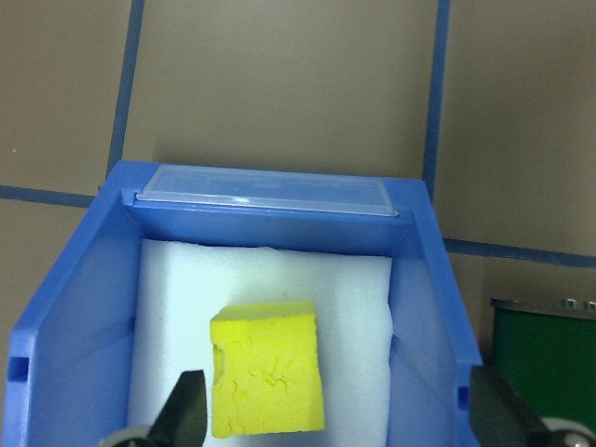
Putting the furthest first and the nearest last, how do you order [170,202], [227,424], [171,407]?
[170,202] → [227,424] → [171,407]

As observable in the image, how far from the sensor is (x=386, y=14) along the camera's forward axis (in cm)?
33.5

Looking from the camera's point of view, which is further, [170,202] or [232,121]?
[232,121]

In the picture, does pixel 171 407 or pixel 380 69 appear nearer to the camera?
pixel 171 407

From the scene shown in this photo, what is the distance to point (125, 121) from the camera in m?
0.330

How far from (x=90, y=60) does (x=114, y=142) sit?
6.8cm

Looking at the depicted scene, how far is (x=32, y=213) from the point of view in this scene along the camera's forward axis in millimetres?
327

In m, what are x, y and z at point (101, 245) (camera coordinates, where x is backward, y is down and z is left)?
(-0.240, 0.012, 0.111)

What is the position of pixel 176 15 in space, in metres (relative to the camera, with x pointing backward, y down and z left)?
(-0.335, -0.162, 0.097)

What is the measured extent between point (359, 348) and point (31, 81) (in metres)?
0.318

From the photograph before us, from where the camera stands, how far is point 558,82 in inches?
13.09

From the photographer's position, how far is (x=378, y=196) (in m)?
0.269

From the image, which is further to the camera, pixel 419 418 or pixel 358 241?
pixel 358 241

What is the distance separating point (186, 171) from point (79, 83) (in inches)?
5.25

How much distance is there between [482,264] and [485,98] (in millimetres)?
128

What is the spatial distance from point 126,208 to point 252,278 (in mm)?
92

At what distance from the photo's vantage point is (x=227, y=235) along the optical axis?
28.8cm

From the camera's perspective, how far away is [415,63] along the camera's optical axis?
0.333 m

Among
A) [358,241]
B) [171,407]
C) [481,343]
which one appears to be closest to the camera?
[171,407]

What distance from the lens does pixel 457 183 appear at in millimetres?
328

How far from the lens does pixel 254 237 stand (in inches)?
11.36

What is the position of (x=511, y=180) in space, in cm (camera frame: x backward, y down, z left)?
(-32.9, -3.3, -16.0)

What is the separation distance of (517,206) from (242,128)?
0.218 metres
